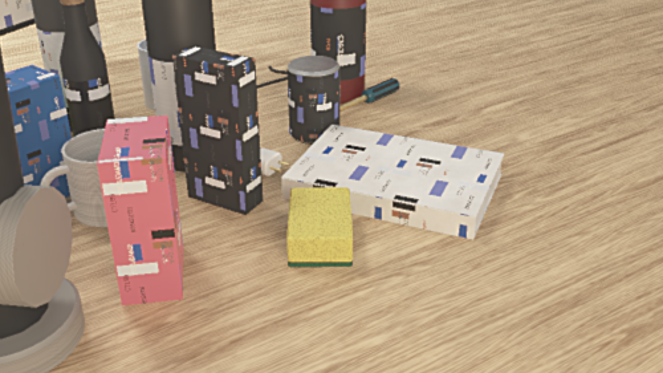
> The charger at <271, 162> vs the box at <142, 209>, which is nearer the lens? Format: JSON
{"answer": "box"}
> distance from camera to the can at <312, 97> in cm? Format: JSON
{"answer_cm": 100.5}
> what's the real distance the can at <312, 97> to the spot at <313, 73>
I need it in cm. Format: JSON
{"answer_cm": 3.4}
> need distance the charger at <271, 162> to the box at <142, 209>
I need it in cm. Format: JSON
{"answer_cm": 29.5}
